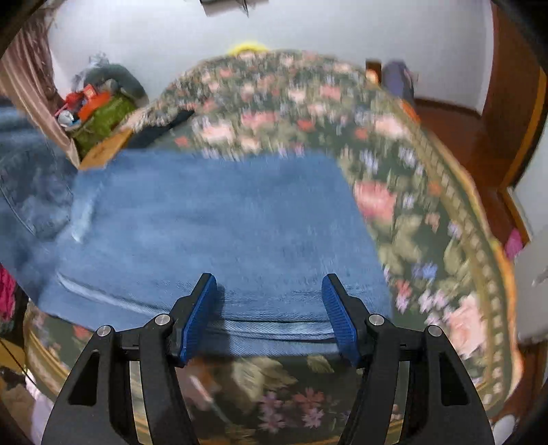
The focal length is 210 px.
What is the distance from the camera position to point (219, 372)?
3.82 inches

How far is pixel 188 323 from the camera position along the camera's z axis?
7.5 centimetres

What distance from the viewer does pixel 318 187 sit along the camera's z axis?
18.5 centimetres

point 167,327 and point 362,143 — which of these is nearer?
point 167,327

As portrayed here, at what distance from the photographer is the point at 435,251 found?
0.153m

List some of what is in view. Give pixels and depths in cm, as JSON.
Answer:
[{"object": "jeans", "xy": [219, 225], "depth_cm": 16.4}, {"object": "bed", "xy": [427, 212], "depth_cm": 17.8}]

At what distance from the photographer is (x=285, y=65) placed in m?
0.489

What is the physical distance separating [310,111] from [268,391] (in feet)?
1.260

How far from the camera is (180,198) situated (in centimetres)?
18.2

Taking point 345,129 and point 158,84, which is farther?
point 158,84

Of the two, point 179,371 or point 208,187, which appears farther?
point 208,187

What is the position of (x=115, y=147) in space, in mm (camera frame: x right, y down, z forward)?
(-597, -317, 622)

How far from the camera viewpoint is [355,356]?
0.207ft

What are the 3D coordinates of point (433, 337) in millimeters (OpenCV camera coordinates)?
(65, 43, 55)

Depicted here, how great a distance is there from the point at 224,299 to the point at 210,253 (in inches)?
1.47

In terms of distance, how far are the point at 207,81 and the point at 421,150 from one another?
62.1 cm

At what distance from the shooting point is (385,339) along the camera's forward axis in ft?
0.201

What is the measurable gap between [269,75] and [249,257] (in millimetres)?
567
